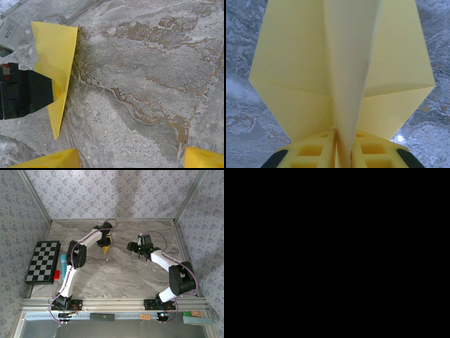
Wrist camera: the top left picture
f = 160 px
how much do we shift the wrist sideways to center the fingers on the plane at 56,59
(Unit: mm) 134 mm to the left.
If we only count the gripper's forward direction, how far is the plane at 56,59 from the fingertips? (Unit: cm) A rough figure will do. ~22 cm.
